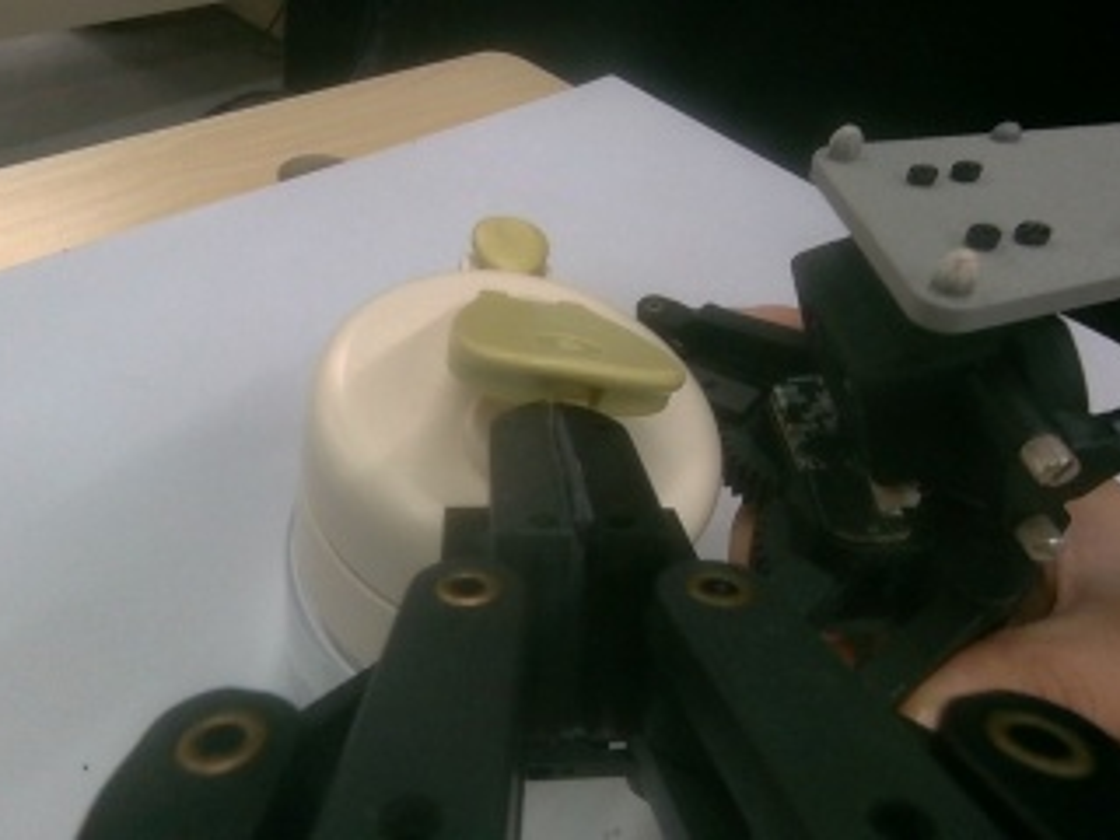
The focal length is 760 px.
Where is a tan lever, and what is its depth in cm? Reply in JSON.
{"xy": [568, 344], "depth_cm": 11.1}
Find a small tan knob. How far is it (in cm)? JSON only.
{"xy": [509, 243], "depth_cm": 17.5}
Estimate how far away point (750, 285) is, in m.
0.395
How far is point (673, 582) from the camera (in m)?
0.073
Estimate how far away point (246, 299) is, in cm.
31.1
